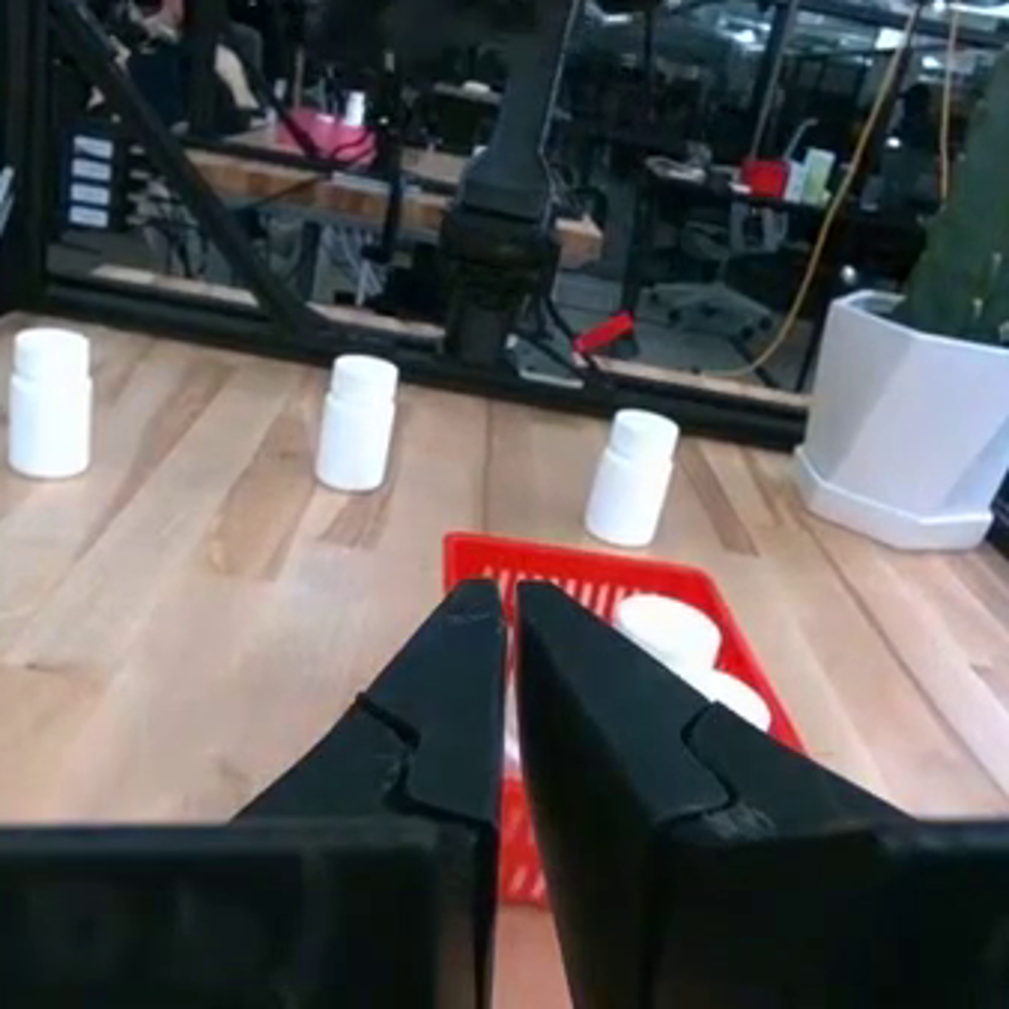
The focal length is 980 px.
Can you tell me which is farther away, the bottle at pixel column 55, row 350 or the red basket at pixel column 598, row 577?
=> bottle
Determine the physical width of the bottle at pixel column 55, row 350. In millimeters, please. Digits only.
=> 39
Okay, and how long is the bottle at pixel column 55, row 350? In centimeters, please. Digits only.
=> 7.7
